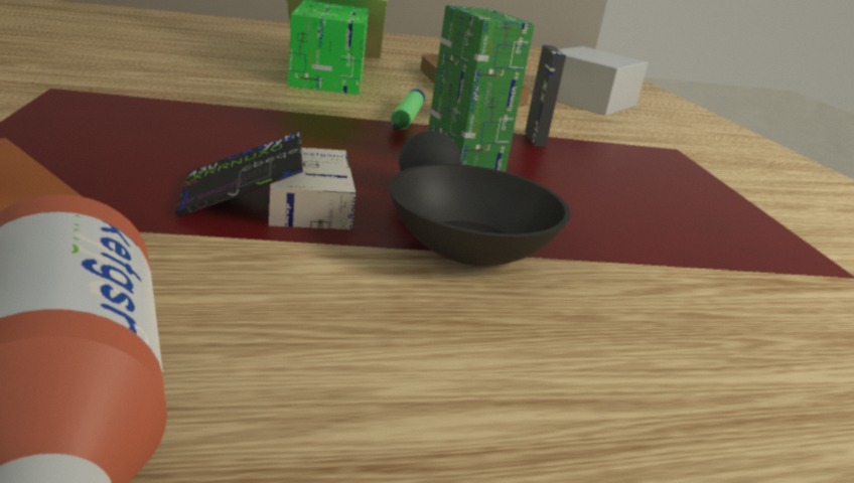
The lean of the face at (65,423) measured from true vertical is 53°.
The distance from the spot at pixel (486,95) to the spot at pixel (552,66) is 108 mm.
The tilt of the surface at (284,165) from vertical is 65°.
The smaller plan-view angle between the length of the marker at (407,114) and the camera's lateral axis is 82°.
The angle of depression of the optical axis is 25°.
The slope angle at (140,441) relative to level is 88°.
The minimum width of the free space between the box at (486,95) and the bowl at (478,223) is 63 mm.
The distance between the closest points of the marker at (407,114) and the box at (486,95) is 28 mm.
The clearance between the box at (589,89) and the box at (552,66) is 136 mm.
